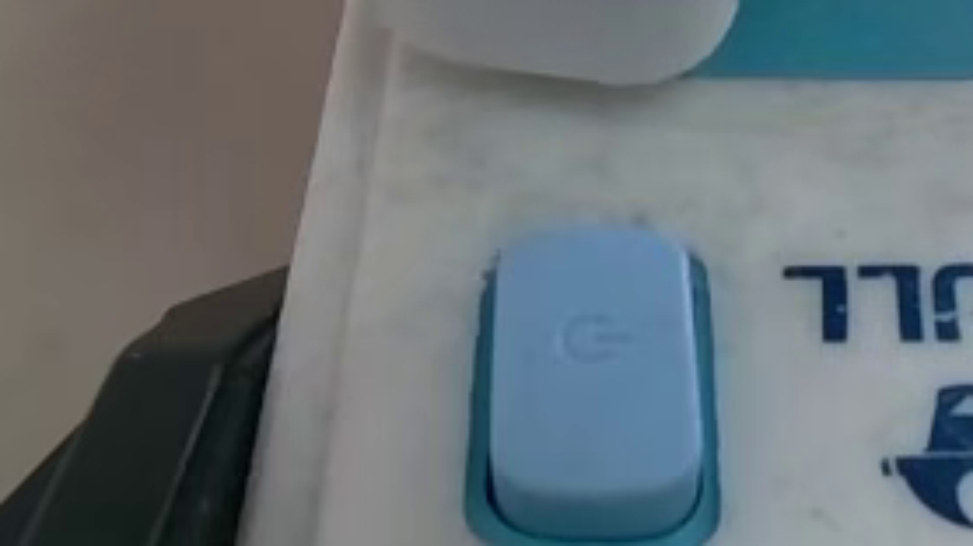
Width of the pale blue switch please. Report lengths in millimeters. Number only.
11
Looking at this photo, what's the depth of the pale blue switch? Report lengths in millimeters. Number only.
76
